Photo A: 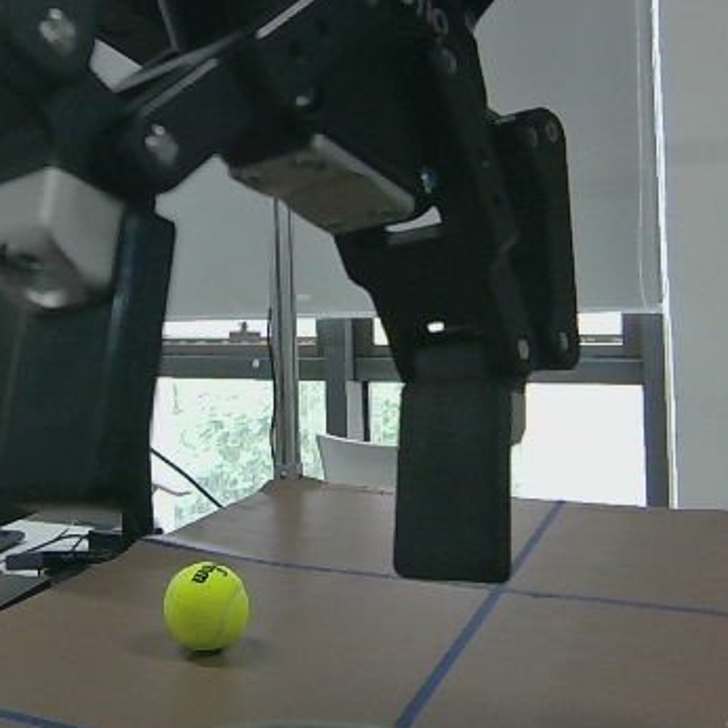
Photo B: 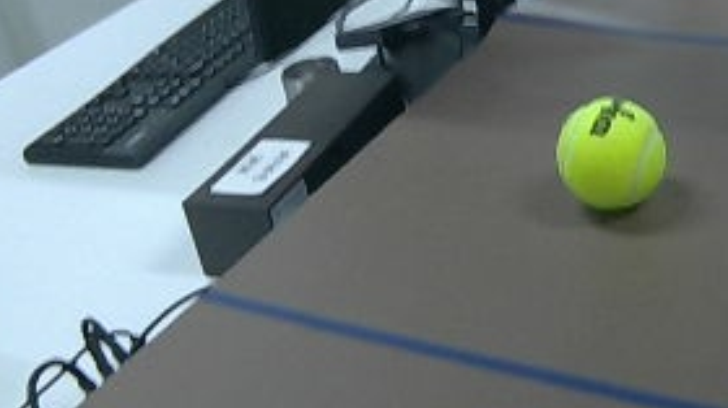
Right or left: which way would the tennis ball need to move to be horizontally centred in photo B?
Left.

